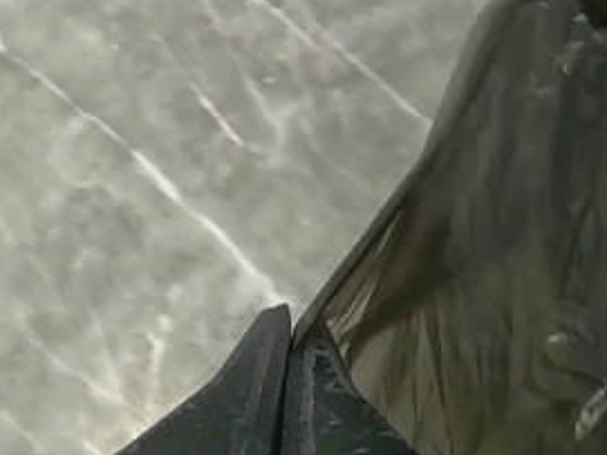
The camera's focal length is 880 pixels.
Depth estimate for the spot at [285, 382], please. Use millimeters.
It's roughly 110 mm from the lens.
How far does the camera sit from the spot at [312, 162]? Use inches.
The camera is 16.5 in from the spot at [312, 162].
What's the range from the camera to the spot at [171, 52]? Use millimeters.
Looks like 424 mm.
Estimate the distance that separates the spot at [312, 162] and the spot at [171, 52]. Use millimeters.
Approximately 86 mm.
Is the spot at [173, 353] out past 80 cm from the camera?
no
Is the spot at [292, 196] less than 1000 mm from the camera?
yes
